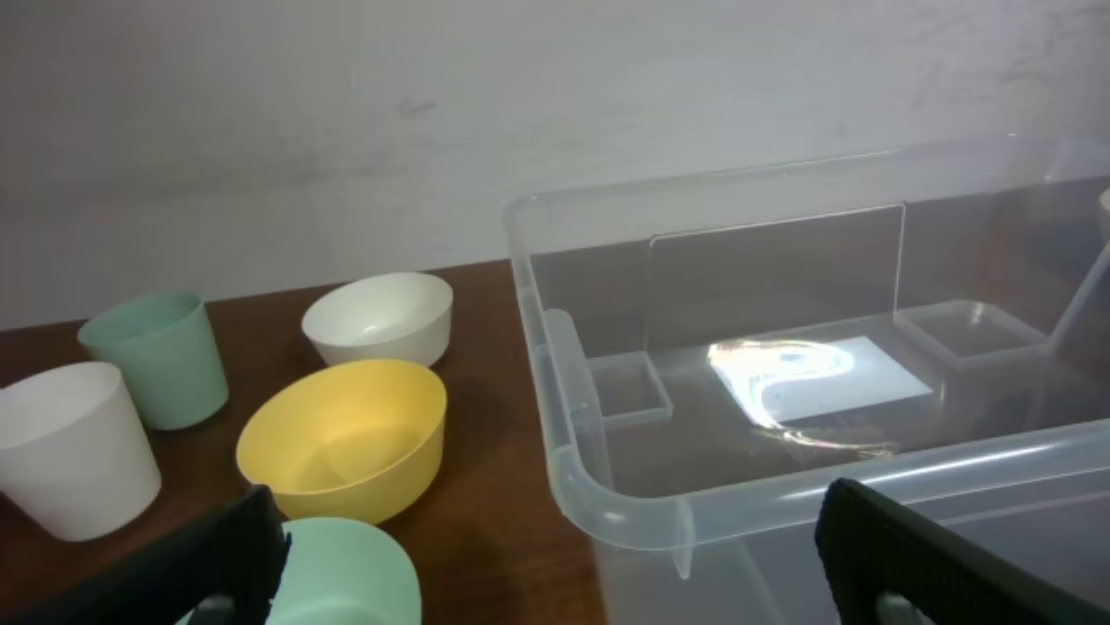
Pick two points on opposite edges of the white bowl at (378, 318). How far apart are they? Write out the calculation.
Physical size ~ 12.1 cm
Edges: (302, 319), (450, 319)
Apparent size = 450 - 302 = 148 px
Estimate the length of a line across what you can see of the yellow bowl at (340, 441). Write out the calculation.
Physical size ~ 11.3 cm
Edges: (243, 433), (442, 445)
Apparent size = sqrt((442 - 243)**2 + (445 - 433)**2) = 199 px
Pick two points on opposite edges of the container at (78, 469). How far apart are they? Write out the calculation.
Physical size ~ 10.4 cm
Edges: (40, 373), (99, 535)
Apparent size = sqrt((99 - 40)**2 + (535 - 373)**2) = 172 px
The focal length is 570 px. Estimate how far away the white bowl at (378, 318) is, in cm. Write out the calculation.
Depth = focal length * physical size / apparent size = 570 * 12.1 / 148 = 46.6 cm
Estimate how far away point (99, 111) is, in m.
0.518
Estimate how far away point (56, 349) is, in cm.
54.9
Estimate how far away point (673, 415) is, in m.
0.375
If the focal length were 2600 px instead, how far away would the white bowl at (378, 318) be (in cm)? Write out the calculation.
Depth = focal length * physical size / apparent size = 2600 * 12.1 / 148 = 212.6 cm
